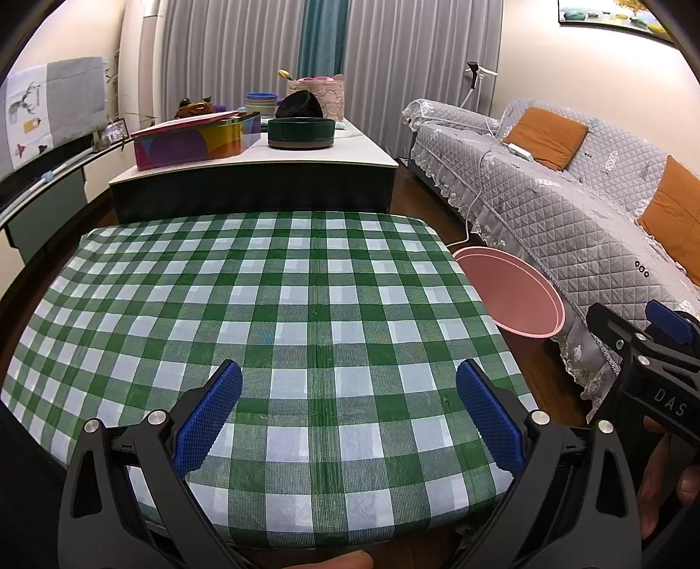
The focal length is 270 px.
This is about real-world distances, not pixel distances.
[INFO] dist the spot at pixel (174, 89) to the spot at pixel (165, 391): 2500 millimetres
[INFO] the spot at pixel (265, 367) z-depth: 231 millimetres
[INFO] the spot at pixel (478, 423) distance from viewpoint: 85 millimetres
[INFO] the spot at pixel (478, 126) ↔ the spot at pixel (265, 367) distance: 2035 millimetres
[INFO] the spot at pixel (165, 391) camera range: 191 millimetres
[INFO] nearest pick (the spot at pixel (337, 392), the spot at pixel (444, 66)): The spot at pixel (337, 392)
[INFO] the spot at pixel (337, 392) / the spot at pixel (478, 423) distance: 153 millimetres
